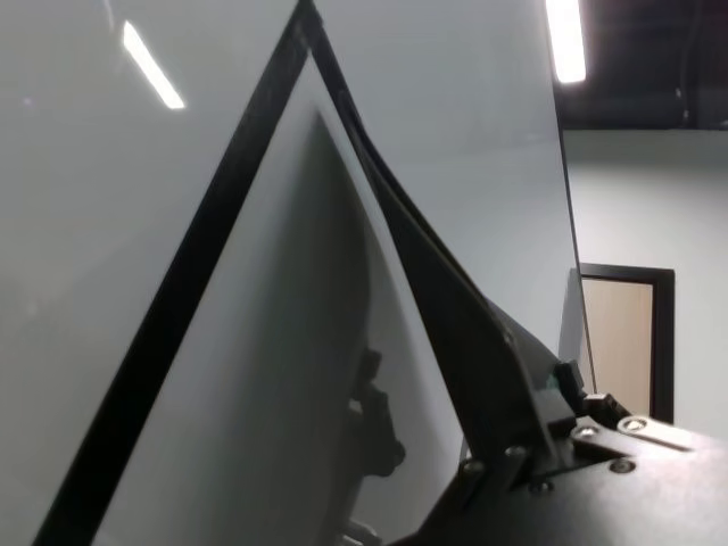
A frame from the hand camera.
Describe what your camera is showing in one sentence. A dark gripper finger, fixed with screws, reaches up against a glossy pale surface marked with a black diagonal strip, with a pale wall and a dark-framed wooden panel in the background on the right.
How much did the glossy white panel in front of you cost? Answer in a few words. Can't tell from the photo.
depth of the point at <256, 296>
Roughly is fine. 22 cm.
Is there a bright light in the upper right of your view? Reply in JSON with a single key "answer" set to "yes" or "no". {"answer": "yes"}
